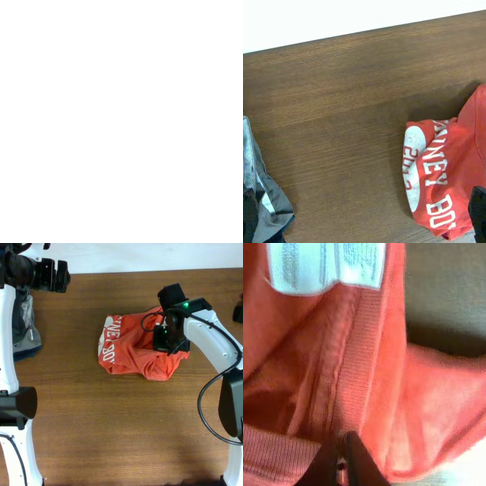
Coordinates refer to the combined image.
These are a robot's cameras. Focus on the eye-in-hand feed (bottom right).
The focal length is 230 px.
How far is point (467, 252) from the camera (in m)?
0.121
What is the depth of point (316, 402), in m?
0.117
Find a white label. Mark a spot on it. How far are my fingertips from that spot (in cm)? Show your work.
Where the fingertips would meet: at (341, 442), depth ~ 9.5 cm
White label: at (326, 260), depth ~ 11.4 cm
Ahead = object depth - fingertip depth = 11.4 - 9.5 = 1.9 cm
Right of the fingertips ~ -0.7 cm
Down from the fingertips ~ -8.4 cm
Straight-line distance = sqrt(ahead**2 + right**2 + down**2) = sqrt(1.9**2 + (-0.7)**2 + (-8.4)**2) = 8.6 cm
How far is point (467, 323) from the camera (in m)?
0.133
